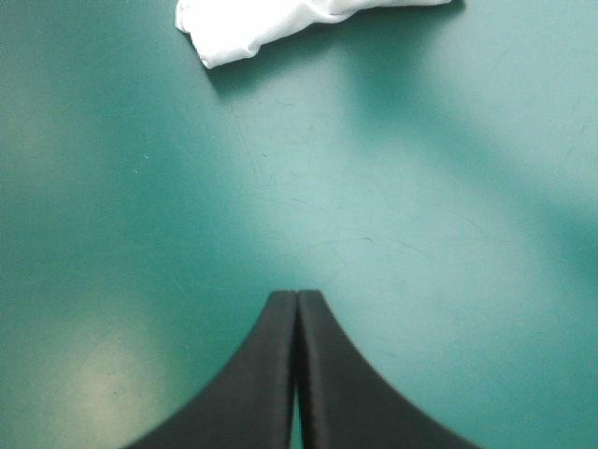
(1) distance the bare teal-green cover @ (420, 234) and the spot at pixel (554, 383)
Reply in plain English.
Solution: About 129 mm, straight-line.
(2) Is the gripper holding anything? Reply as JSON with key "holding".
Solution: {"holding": false}
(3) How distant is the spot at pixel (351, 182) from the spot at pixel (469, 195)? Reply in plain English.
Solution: It comes to 85 mm.
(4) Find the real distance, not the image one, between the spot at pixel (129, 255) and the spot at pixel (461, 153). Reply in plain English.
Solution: roughly 253 mm
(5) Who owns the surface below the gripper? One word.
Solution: Unknown
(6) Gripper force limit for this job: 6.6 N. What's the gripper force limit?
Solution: 6.6 N
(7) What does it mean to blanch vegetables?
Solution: Boil briefly, then chill in ice water.
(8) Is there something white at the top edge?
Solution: Yes, a white cloth-like item.
